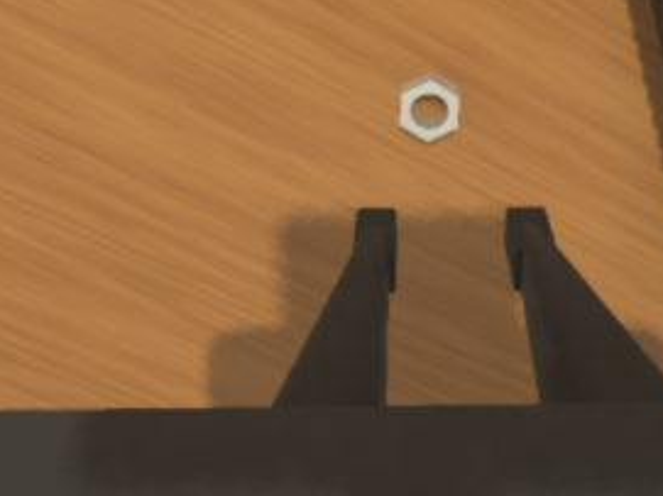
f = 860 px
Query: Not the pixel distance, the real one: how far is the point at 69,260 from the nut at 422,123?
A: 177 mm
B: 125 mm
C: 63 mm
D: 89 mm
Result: B
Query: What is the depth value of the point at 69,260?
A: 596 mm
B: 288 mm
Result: B
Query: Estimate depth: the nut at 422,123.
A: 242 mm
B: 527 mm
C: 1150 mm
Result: A
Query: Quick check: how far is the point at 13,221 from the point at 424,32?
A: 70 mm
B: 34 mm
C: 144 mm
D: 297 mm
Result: C
